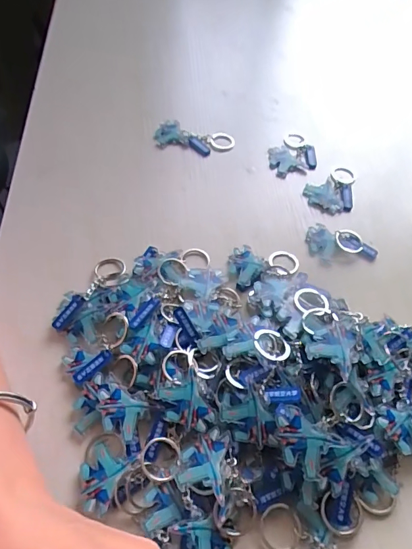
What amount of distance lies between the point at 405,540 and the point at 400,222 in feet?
0.952

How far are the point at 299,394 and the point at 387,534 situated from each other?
0.093 metres

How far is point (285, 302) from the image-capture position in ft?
1.004

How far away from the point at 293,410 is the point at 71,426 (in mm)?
141

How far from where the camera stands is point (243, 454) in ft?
0.826

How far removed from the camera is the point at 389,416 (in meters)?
0.262

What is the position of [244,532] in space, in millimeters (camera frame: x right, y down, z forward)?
(22, 148, 236)

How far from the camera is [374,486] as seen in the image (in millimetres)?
252

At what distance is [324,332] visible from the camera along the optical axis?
0.270 metres

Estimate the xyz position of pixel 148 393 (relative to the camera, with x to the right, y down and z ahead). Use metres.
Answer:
(-0.038, 0.078, 0.268)

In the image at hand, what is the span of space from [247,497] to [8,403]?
0.143 meters

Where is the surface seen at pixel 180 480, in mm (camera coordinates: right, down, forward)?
(-15, 120, 240)

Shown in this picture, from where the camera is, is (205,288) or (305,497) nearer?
(305,497)

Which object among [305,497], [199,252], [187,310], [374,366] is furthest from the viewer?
[199,252]

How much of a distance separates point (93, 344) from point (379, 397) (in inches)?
7.75

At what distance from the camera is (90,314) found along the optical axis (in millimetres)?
303

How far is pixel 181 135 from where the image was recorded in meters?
0.428

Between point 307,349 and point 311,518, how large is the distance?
0.316ft

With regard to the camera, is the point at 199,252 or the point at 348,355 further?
the point at 199,252

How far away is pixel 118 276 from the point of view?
329 mm

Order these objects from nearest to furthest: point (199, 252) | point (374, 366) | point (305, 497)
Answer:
point (305, 497) → point (374, 366) → point (199, 252)

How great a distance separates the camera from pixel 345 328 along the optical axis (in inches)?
10.74

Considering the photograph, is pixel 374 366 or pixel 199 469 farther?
pixel 374 366
